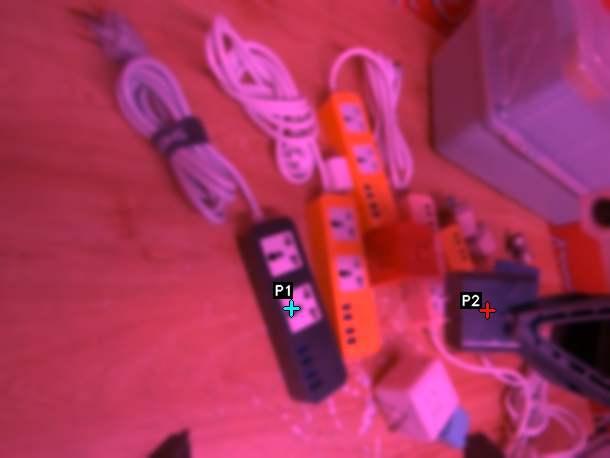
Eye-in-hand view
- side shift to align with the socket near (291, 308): left by 26 mm
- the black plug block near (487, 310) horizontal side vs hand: right
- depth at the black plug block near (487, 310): 217 mm
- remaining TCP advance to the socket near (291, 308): 189 mm
